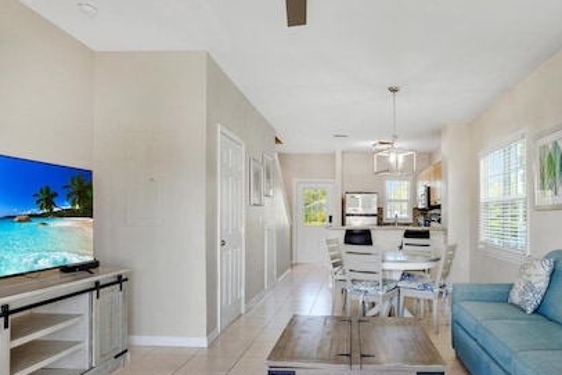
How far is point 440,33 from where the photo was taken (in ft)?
9.96

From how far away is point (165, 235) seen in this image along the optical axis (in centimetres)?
374

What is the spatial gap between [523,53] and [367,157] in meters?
5.83

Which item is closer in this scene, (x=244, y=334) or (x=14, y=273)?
(x=14, y=273)

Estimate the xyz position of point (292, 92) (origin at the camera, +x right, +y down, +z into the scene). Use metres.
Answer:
(0.17, -1.12, 4.72)

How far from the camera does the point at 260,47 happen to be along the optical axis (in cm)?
351

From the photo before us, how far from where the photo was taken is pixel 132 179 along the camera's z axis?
383 centimetres

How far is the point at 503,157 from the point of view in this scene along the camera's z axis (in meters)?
4.54

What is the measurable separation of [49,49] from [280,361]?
115 inches

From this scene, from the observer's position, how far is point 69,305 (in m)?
2.97

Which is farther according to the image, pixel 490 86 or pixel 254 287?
pixel 254 287

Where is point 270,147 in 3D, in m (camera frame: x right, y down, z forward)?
(-0.12, -0.64, 6.53)

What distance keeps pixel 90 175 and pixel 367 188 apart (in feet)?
22.1

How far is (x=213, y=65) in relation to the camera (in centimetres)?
390

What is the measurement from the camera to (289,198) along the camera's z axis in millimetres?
9275

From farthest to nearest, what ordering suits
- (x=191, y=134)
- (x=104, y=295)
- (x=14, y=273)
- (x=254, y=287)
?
(x=254, y=287) → (x=191, y=134) → (x=104, y=295) → (x=14, y=273)

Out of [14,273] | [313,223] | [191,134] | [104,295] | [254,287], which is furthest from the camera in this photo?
[313,223]

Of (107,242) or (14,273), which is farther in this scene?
(107,242)

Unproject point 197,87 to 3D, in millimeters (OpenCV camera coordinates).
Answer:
(-716, -888, 3731)

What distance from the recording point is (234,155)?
4.61 metres

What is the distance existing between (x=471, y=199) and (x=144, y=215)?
452cm

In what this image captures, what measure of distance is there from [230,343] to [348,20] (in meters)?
2.96

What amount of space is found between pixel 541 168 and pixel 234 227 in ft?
10.6
